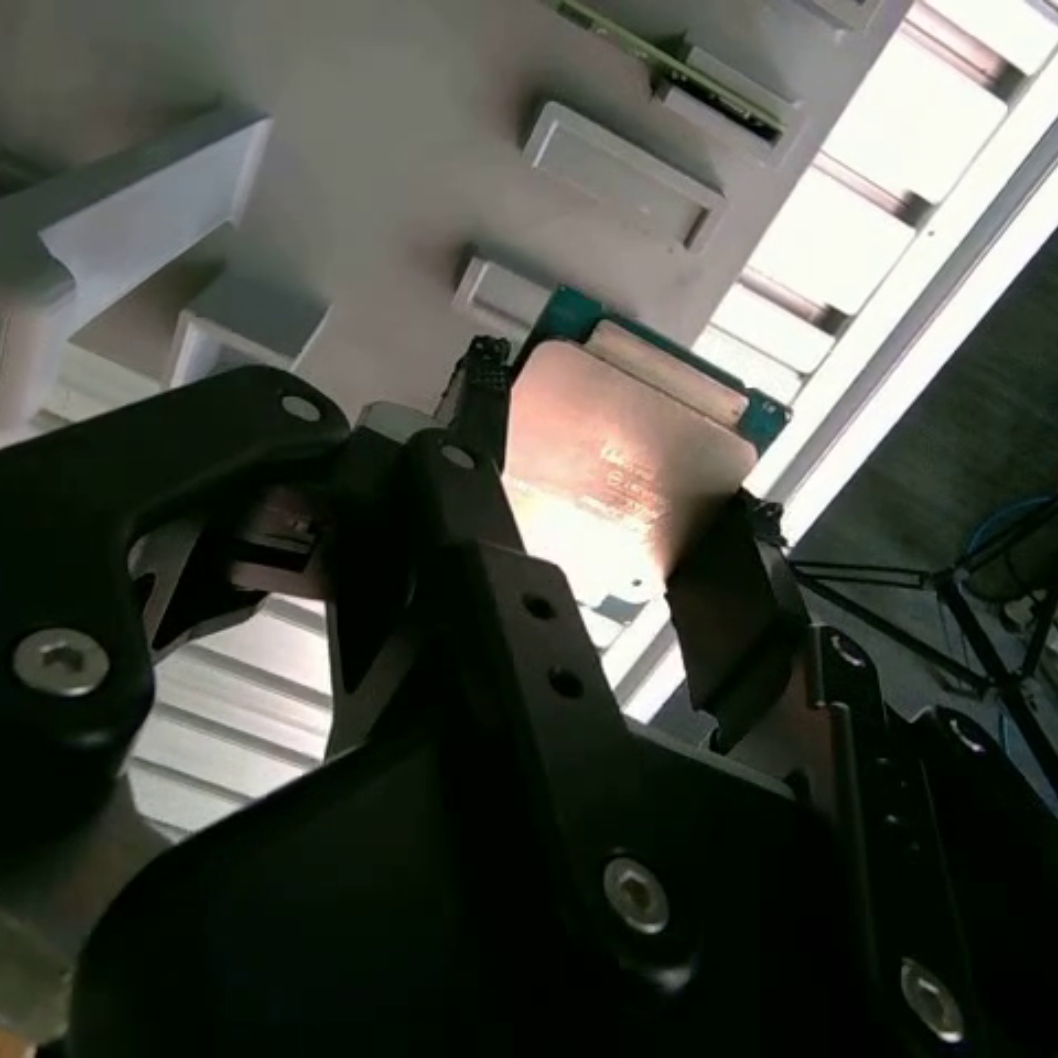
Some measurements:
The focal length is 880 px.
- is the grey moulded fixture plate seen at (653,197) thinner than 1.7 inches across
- yep
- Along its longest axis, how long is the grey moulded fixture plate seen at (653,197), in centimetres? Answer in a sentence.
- End to end, the grey moulded fixture plate seen at (653,197) spans about 5.8 centimetres.
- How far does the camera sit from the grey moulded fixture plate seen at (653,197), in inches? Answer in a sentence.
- Looking through the camera, the grey moulded fixture plate seen at (653,197) is about 9.7 inches away.
